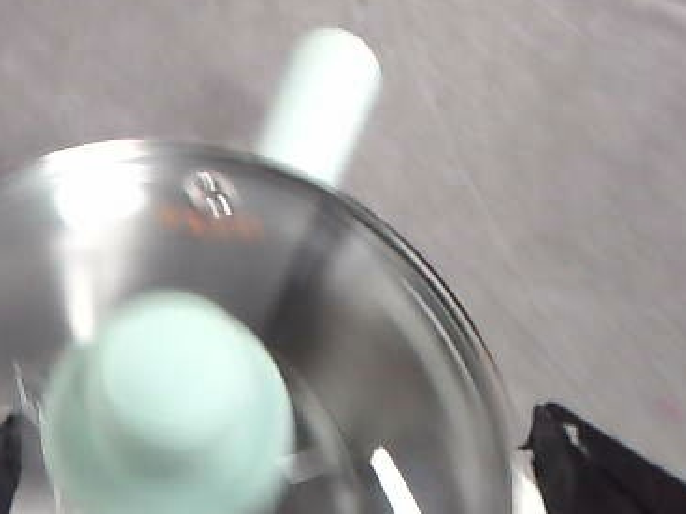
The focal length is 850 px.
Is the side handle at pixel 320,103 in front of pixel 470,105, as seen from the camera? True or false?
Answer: true
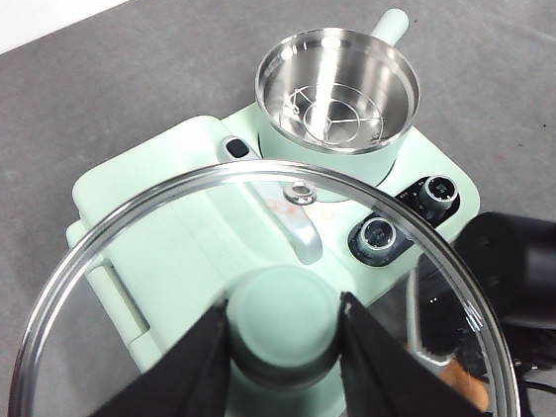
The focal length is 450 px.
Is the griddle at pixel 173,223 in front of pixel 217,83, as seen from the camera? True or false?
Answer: true
